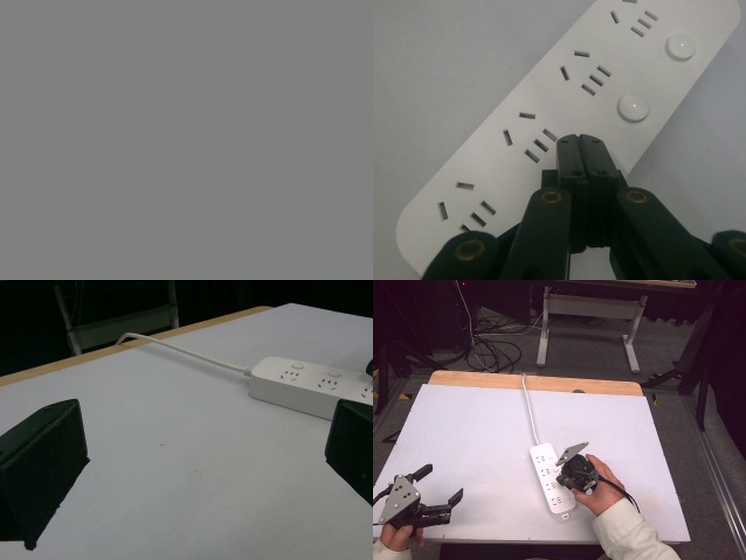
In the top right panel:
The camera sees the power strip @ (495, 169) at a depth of 11.4 centimetres.
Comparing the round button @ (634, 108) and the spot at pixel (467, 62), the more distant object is the spot at pixel (467, 62).
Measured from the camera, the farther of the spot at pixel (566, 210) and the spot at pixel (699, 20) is the spot at pixel (699, 20).
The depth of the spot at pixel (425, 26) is 16.4 centimetres.
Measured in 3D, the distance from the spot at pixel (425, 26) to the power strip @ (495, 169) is 11.9 centimetres.
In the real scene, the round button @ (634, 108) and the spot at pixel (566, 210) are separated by 7.4 centimetres, point to point.
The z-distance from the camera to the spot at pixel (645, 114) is 12.1 centimetres.
